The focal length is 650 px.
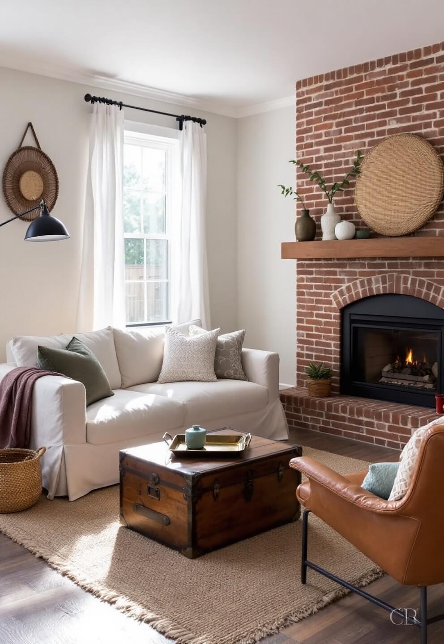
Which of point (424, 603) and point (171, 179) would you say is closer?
point (424, 603)

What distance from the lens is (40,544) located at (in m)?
3.11

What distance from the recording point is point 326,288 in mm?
5461

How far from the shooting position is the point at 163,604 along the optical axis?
8.29 feet

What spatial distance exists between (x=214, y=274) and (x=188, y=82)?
188 centimetres

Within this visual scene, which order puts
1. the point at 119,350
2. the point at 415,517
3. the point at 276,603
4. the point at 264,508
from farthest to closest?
the point at 119,350, the point at 264,508, the point at 276,603, the point at 415,517

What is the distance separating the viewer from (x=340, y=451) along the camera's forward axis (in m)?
4.69

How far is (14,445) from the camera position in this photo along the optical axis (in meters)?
3.85

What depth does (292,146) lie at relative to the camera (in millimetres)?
6098

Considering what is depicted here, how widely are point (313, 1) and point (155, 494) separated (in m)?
2.94

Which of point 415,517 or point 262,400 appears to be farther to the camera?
point 262,400

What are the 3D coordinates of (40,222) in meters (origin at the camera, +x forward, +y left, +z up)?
(3.82, 1.07, 0.59)

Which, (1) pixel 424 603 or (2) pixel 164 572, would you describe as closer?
(1) pixel 424 603

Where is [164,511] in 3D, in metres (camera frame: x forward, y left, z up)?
(3.07, 0.27, -0.90)

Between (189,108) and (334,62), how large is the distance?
165 cm

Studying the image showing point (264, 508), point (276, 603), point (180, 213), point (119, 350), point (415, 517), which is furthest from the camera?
point (180, 213)

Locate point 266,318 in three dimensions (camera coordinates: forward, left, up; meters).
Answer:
(6.49, -0.45, 0.04)

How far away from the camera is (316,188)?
5.51 metres

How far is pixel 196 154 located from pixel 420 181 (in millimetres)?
2281

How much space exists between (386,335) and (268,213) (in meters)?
1.85

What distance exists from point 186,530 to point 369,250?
2740 millimetres

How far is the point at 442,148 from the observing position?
4.60 meters

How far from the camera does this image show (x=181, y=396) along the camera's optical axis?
14.4 ft
